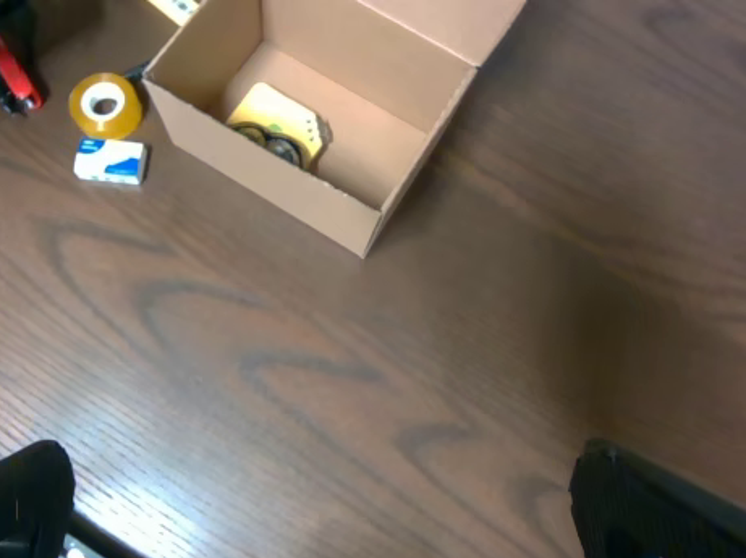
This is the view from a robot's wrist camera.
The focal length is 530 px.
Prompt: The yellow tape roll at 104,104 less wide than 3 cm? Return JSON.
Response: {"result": false}

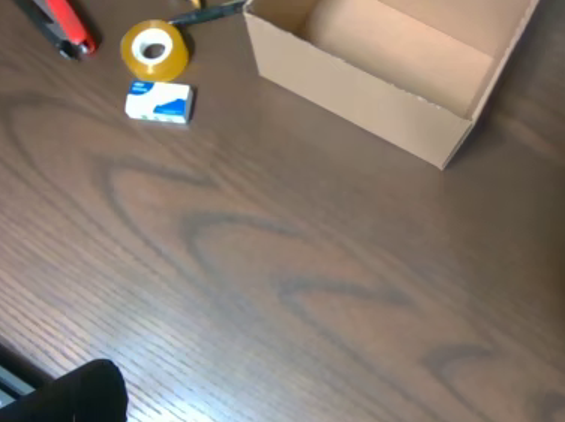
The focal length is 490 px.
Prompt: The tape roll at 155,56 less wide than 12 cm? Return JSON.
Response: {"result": true}

